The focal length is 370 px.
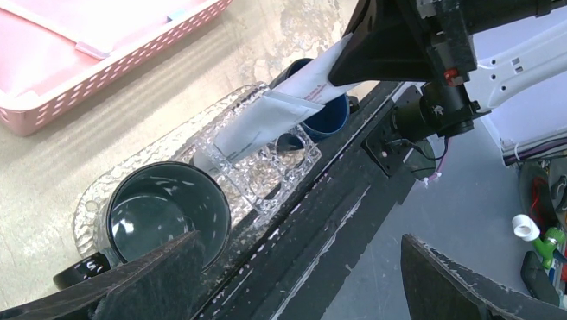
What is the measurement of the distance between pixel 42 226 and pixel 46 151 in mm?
64

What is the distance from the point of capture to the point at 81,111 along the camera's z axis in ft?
1.18

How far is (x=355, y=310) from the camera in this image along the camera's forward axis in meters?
0.45

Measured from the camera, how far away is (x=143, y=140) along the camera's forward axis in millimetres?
380

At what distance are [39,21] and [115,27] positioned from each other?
63 mm

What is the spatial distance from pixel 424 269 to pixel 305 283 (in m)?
0.34

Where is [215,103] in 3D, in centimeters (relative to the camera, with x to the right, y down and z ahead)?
(-7.5, -6.4, 43.5)

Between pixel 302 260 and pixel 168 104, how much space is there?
227 mm

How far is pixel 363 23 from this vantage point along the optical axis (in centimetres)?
22.0

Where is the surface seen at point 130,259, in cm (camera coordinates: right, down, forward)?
(-13.1, 8.6, 33.0)

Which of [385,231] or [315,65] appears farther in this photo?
[385,231]

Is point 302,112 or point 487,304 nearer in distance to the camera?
point 487,304

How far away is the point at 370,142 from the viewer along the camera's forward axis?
1.799ft

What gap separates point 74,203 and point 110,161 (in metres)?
0.05

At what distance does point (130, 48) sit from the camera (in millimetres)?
311

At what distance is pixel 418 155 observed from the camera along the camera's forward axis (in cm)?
60.6

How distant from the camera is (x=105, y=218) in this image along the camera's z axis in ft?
0.85

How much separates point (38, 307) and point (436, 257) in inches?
3.92

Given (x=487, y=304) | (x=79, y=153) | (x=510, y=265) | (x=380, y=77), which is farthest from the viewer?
(x=510, y=265)

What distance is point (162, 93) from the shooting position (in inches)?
15.99

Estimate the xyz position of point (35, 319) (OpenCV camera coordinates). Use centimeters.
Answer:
(-4.5, 2.9, 7.0)

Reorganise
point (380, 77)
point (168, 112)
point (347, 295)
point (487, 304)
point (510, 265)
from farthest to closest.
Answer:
point (510, 265) > point (347, 295) > point (168, 112) > point (380, 77) > point (487, 304)

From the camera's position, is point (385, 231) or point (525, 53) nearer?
point (525, 53)
